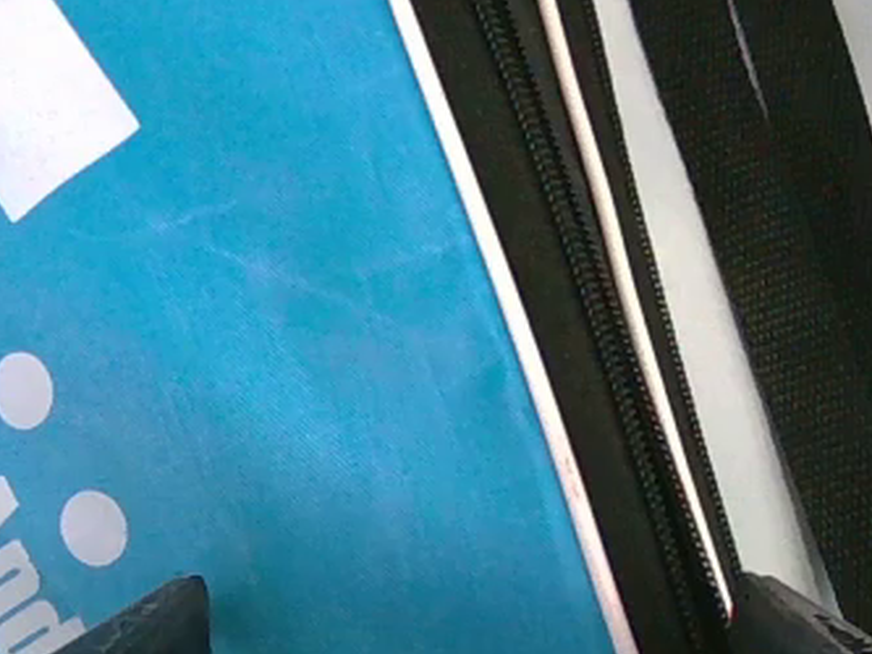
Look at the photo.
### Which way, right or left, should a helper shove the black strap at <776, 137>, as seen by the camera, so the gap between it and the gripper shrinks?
left

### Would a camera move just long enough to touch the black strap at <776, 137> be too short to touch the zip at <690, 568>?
no

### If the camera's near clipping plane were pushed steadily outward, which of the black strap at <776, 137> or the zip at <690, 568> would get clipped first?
the zip

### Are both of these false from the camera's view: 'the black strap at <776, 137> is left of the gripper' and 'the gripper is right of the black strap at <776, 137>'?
yes

